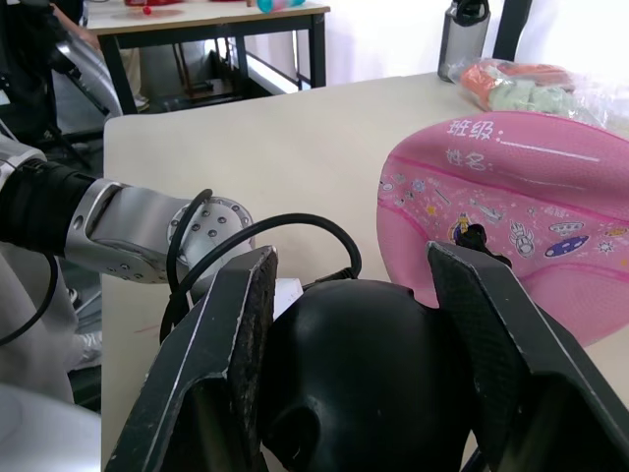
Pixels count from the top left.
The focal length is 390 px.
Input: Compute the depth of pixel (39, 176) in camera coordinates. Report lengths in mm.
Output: about 245 mm
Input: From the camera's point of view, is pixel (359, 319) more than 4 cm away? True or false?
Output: true
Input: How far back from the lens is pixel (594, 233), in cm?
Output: about 22.3 cm
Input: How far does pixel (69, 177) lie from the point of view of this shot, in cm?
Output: about 25.2 cm
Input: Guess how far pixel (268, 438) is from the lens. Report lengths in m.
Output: about 0.069 m
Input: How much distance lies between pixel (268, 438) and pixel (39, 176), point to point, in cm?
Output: about 25.5 cm
